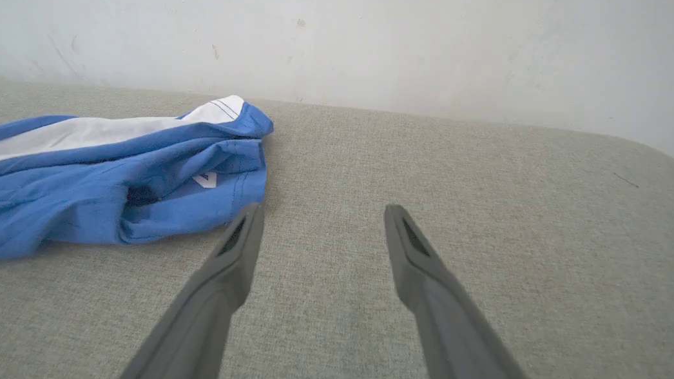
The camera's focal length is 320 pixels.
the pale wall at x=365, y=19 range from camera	37.8 centimeters.
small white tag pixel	x=206, y=179
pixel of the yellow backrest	No yellow backrest visible.
